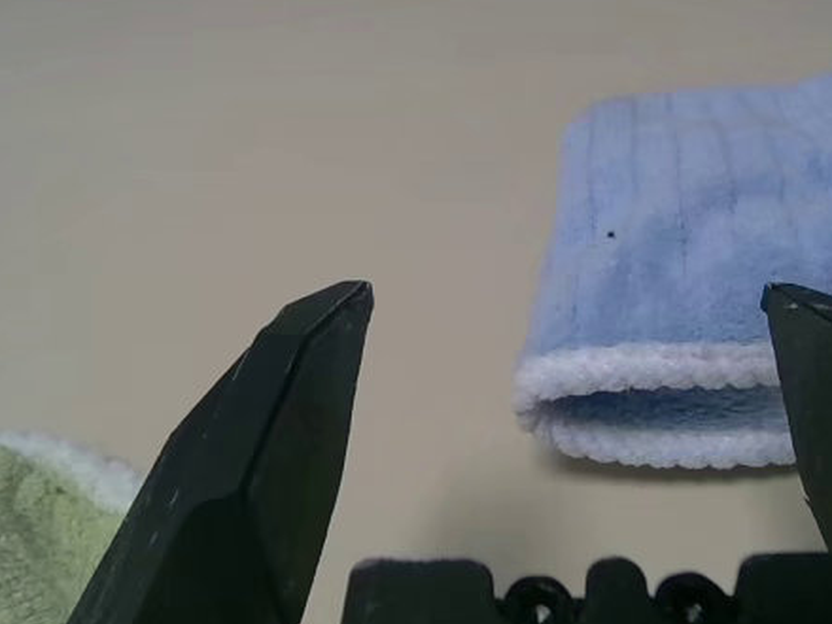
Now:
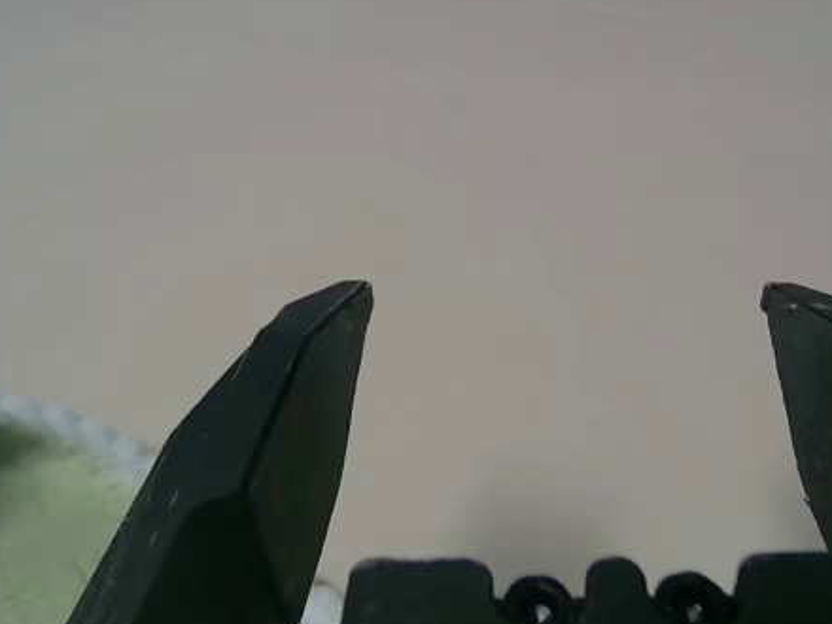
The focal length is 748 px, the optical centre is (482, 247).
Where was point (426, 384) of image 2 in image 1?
[94, 311]
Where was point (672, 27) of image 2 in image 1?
[309, 40]
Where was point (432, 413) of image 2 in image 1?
[100, 327]
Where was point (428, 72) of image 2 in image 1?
[87, 105]
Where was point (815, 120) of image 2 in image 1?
[417, 82]
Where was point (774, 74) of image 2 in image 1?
[389, 59]
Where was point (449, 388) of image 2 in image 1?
[114, 308]
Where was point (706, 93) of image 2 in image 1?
[334, 80]
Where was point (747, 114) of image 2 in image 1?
[366, 88]
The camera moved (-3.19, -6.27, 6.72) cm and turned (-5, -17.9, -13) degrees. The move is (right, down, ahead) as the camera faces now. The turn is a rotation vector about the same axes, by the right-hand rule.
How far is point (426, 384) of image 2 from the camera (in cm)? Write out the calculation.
Match in image 1: (94, 311)
Lens distortion: small
With the camera's turn undone = (94, 311) rotated by (5, 17.9, 13) degrees = (358, 187)
Parallax in y = 187 - 384 = -197 px
Pixels from centre = 187 - 247 = -60 px
Depth = (focal length × move down - pixels from centre × move ahead) / parallax = (748 × (-6.27) - (-60) × 6.72) / (-197) = (-4689.96 - (-403.2)) / (-197) = -4286.76 / (-197) = 21.8 cm
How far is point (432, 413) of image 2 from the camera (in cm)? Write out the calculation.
Match in image 1: (100, 327)
Lens distortion: small
With the camera's turn undone = (100, 327) rotated by (5, 17.9, 13) degrees = (360, 203)
Parallax in y = 203 - 413 = -210 px
Pixels from centre = 203 - 247 = -44 px
Depth = (focal length × move down - pixels from centre × move ahead) / parallax = (748 × (-6.27) - (-44) × 6.72) / (-210) = (-4689.96 - (-295.68)) / (-210) = -4394.28 / (-210) = 20.9 cm
